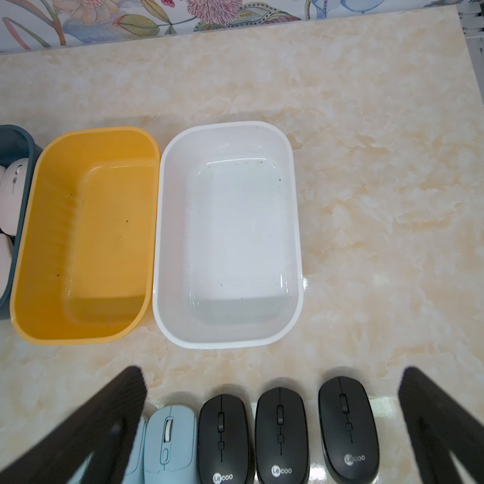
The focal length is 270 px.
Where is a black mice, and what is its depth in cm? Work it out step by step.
Position in the image: (282, 422)
Endpoints: (255, 436), (307, 435)
Span in pixels = √((307 - 255)² + (436 - 435)²) = 52 px
Real span ≈ 5.5 cm
Depth = focal length · real span / span in pixels = 270 · 5.5 / 52 = 28.6 cm
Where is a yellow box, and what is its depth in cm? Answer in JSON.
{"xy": [85, 261], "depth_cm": 37.3}
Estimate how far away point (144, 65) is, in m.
0.453
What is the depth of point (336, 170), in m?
0.385
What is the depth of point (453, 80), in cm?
40.7
